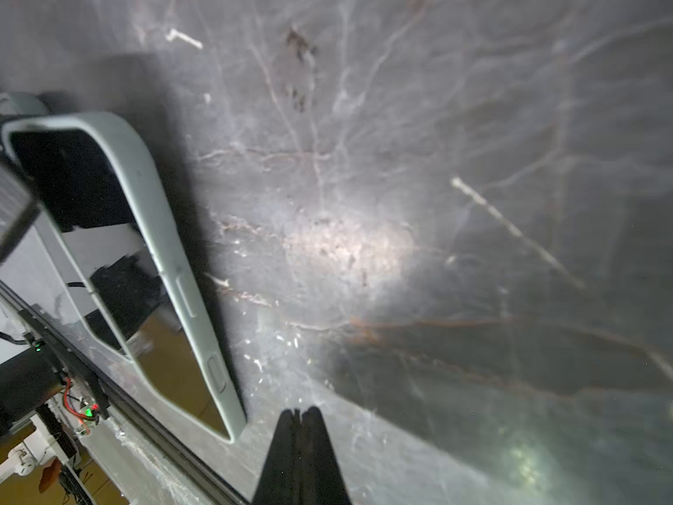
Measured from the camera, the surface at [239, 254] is 101 mm away.
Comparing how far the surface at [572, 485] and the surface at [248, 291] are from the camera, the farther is the surface at [248, 291].
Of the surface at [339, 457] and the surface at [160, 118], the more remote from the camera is the surface at [339, 457].
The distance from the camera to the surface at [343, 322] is 91 mm.
